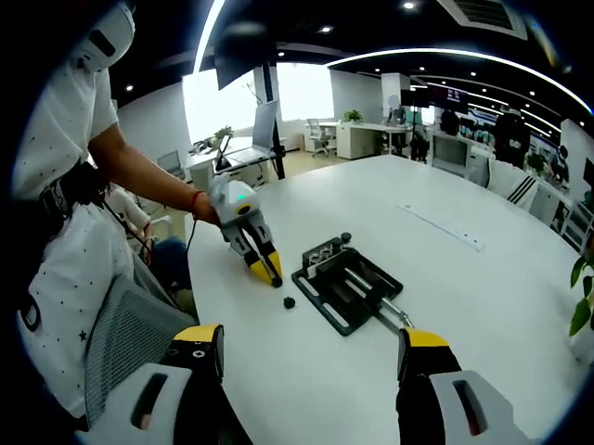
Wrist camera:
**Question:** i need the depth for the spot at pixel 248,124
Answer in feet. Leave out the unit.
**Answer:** 12.5

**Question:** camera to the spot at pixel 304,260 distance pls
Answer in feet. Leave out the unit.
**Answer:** 1.1

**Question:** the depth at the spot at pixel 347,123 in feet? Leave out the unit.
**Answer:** 12.0

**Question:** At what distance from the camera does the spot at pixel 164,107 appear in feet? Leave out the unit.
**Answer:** 8.6

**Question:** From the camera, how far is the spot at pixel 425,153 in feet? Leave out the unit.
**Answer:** 11.1

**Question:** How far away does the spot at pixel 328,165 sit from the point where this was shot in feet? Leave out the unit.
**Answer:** 11.5

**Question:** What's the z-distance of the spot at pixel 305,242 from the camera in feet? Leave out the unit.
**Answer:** 1.4

